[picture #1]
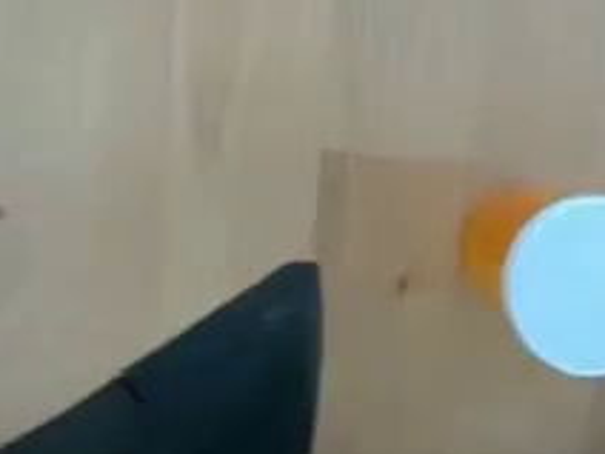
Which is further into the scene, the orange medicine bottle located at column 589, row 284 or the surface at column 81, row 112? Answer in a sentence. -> Between the surface at column 81, row 112 and the orange medicine bottle located at column 589, row 284, the one that lies farther from the camera is the surface at column 81, row 112.
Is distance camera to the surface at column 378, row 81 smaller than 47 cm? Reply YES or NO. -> YES
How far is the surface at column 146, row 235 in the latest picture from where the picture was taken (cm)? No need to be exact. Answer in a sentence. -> The depth at the surface at column 146, row 235 in the latest picture is 28 cm.
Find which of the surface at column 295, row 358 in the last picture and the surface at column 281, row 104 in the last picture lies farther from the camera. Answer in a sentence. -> Between the surface at column 295, row 358 in the last picture and the surface at column 281, row 104 in the last picture, the one lying at greater depth is the surface at column 281, row 104 in the last picture.
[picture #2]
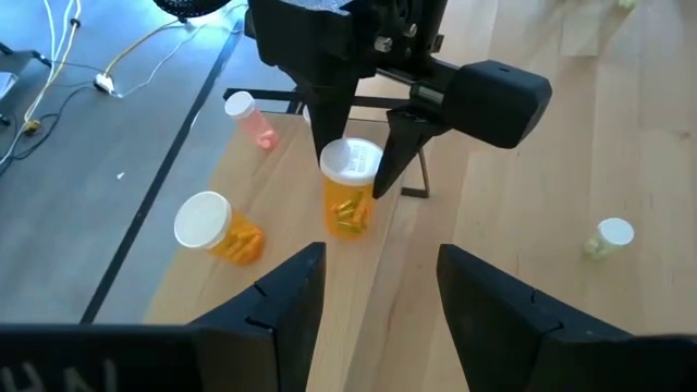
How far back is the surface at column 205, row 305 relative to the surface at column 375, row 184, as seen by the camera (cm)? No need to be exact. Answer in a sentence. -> The surface at column 205, row 305 sits deeper in the scene than the surface at column 375, row 184, by 6 cm.
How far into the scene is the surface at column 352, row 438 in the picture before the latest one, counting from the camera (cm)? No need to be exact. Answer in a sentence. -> The range from the camera to the surface at column 352, row 438 in the picture before the latest one is 29 cm.
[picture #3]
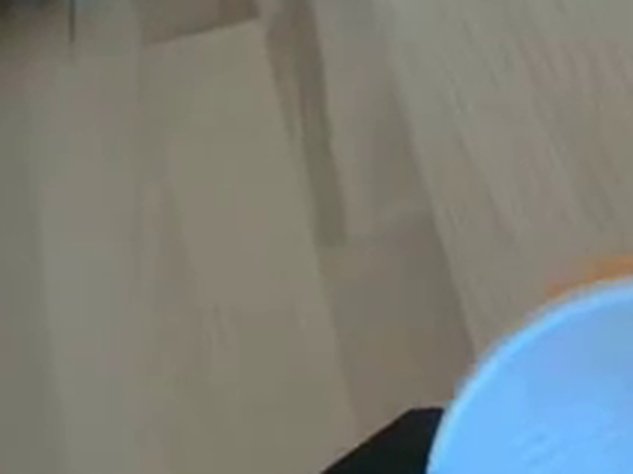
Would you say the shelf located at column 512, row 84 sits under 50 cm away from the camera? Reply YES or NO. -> YES
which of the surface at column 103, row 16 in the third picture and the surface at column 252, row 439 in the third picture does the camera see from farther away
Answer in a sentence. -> Of the two, the surface at column 103, row 16 in the third picture and the surface at column 252, row 439 in the third picture, the farther is the surface at column 103, row 16 in the third picture.
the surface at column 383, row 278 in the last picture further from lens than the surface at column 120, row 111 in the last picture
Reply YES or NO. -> NO
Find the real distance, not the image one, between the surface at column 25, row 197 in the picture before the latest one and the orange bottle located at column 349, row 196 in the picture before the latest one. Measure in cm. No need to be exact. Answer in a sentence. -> As the crow flies, the surface at column 25, row 197 in the picture before the latest one to the orange bottle located at column 349, row 196 in the picture before the latest one is 228 cm.
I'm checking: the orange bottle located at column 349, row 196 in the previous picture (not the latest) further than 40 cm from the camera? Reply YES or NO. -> NO
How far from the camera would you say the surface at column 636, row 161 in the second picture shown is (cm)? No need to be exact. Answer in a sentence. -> The camera is separated from the surface at column 636, row 161 in the second picture shown by 41 cm.
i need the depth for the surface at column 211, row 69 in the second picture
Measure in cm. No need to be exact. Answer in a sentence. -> In camera coordinates, the surface at column 211, row 69 in the second picture has a depth of 189 cm.
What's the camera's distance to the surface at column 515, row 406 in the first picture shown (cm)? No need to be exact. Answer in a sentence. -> The depth at the surface at column 515, row 406 in the first picture shown is 30 cm.
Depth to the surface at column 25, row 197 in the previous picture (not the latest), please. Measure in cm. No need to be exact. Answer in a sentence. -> The image puts the surface at column 25, row 197 in the previous picture (not the latest) at a depth of 180 cm.
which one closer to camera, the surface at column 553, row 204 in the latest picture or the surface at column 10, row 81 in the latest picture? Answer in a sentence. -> Of the surface at column 553, row 204 in the latest picture and the surface at column 10, row 81 in the latest picture, the shallower in depth is the surface at column 553, row 204 in the latest picture.
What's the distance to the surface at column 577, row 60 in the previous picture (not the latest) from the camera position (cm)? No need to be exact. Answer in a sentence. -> Relative to the camera, the surface at column 577, row 60 in the previous picture (not the latest) sits at a depth of 50 cm.
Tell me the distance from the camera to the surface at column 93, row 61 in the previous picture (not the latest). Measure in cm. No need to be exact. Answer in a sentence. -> Looking through the camera, the surface at column 93, row 61 in the previous picture (not the latest) is about 217 cm away.
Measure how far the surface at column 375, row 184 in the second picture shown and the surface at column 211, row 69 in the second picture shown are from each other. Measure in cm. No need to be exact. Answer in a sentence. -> The direct distance between the surface at column 375, row 184 in the second picture shown and the surface at column 211, row 69 in the second picture shown works out to 194 cm.
